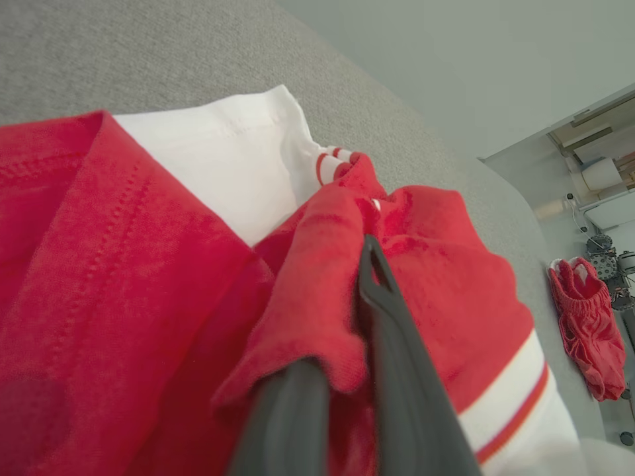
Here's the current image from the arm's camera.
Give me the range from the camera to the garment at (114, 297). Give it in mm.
86 millimeters
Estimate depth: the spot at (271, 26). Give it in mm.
209 millimeters
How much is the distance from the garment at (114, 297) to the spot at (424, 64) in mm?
654 millimeters
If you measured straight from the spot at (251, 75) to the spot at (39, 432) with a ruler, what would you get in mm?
169 millimeters
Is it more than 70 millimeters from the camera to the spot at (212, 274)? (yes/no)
Yes
